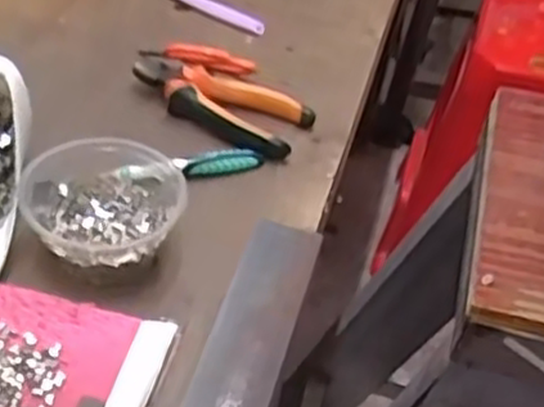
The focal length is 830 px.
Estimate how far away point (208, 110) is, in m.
0.65
